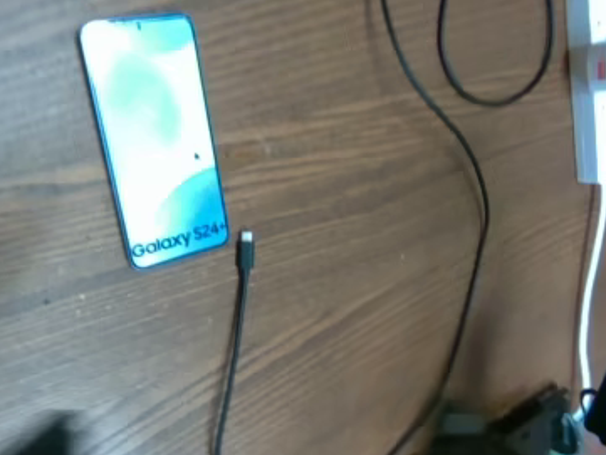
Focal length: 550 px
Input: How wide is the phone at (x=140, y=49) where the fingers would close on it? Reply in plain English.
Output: Probably around 72 millimetres.
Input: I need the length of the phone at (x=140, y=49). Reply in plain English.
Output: About 157 millimetres, I think.
